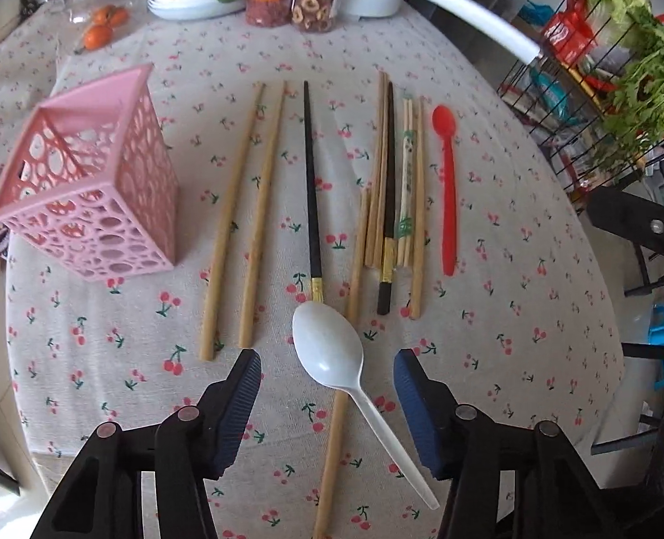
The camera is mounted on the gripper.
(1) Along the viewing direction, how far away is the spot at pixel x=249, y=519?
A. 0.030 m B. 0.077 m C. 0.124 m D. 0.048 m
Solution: C
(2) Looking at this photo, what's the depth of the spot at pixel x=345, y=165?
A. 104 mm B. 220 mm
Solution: B
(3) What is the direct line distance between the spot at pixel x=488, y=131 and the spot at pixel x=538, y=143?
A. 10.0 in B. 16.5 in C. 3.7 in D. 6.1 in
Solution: A
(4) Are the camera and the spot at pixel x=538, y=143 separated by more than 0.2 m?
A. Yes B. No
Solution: A
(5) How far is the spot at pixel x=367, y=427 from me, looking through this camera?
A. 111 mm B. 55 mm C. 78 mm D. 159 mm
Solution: D
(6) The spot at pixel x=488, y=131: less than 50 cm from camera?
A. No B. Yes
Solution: B
